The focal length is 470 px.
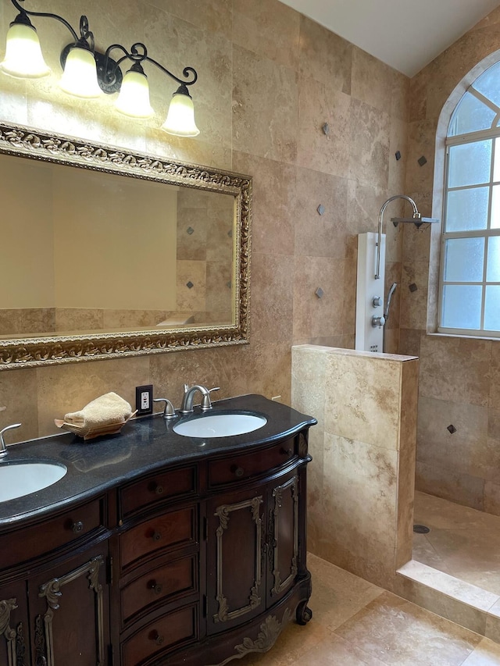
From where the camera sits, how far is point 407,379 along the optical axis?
85.0 inches

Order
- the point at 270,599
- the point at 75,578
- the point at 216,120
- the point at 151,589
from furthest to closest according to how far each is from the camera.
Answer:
the point at 216,120, the point at 270,599, the point at 151,589, the point at 75,578

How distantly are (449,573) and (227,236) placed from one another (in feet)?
6.73

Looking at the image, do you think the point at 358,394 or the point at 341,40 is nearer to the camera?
the point at 358,394

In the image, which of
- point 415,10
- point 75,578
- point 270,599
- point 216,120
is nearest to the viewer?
point 75,578

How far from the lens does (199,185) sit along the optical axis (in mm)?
2115

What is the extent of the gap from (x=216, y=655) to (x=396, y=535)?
1008 millimetres

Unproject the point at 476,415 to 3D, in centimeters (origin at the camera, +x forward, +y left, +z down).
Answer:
(312, -150, 55)

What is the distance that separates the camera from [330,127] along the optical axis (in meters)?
2.76

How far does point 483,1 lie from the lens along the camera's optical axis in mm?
2803

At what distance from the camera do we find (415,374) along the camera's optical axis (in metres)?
2.20

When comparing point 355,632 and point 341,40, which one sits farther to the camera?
point 341,40

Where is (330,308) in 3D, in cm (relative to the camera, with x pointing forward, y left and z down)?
(287, -50, -15)

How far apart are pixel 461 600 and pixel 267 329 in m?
1.52

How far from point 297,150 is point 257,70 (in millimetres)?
445

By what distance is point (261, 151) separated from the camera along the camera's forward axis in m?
2.39

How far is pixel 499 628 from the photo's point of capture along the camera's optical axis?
195cm

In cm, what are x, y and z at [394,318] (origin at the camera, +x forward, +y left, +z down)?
(347, -108, -10)

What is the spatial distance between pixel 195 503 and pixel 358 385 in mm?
1054

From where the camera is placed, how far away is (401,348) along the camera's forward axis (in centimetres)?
350

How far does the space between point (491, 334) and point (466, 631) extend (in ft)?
5.96

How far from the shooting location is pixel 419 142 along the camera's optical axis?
333 centimetres

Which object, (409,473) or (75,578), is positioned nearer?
(75,578)
